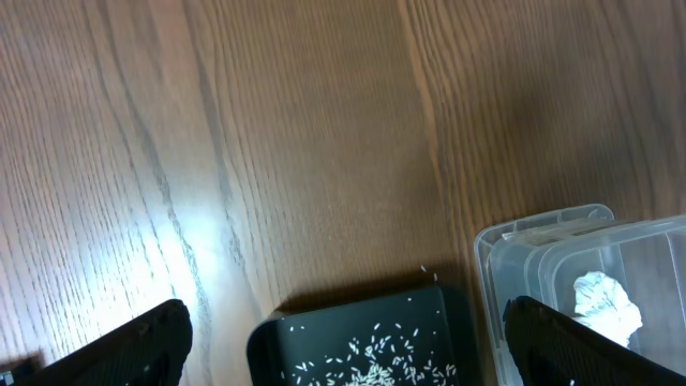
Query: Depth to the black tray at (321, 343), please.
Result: 32.0 cm
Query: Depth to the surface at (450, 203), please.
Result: 33.1 cm
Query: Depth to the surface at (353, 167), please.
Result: 32.4 cm
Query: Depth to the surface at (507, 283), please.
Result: 32.0 cm
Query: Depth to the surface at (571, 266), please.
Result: 32.9 cm
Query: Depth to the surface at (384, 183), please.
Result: 32.6 cm
